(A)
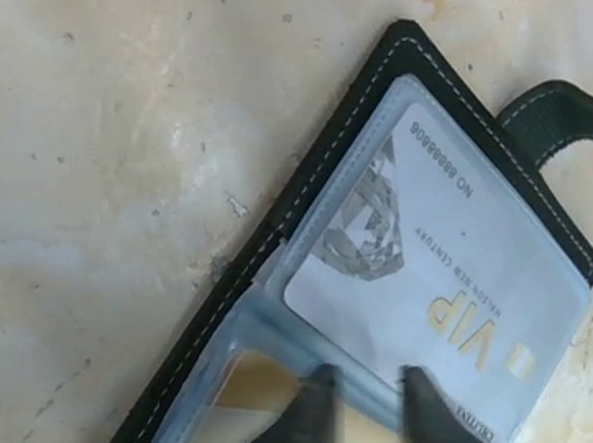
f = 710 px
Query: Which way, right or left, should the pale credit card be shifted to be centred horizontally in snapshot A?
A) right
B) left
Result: B
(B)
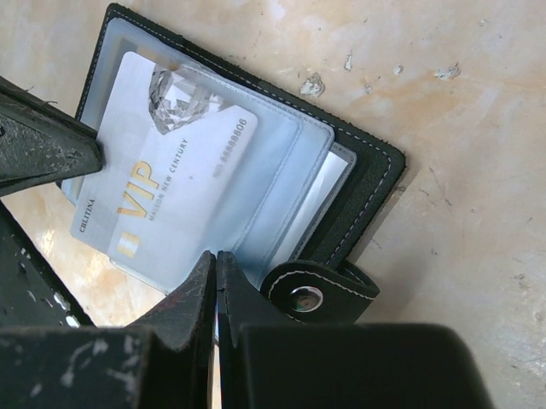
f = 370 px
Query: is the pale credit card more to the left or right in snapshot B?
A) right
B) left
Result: B
